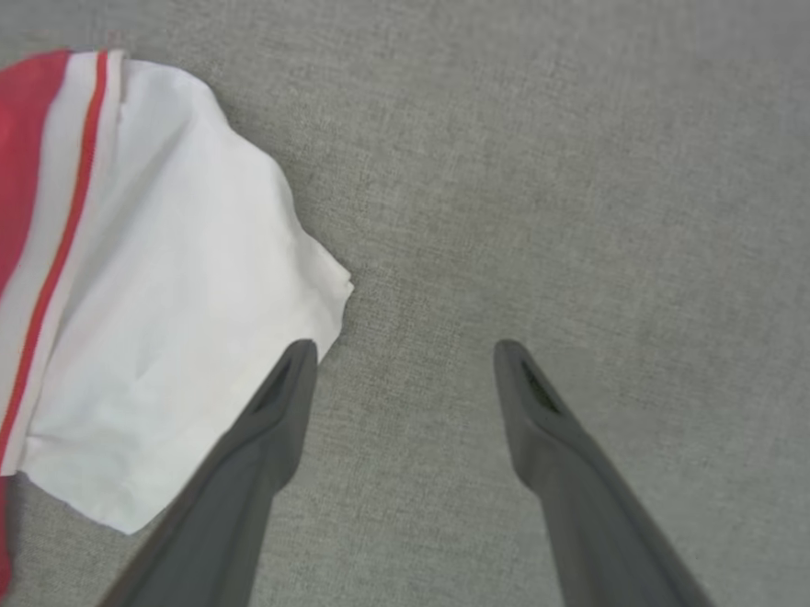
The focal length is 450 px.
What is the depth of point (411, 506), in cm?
17.5
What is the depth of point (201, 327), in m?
0.152
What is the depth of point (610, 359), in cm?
17.6
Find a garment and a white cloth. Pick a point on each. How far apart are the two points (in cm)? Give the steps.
Garment: at (76, 277), depth: about 14.5 cm
White cloth: at (207, 283), depth: about 15.1 cm
Offset in the image plane: about 4.2 cm
Depth offset = 15.1 - 14.5 = 0.6 cm
Straight-line distance = sqrt(offset in the image plane^2 + depth offset^2) = sqrt(4.2^2 + 0.6^2) = 4.2 cm
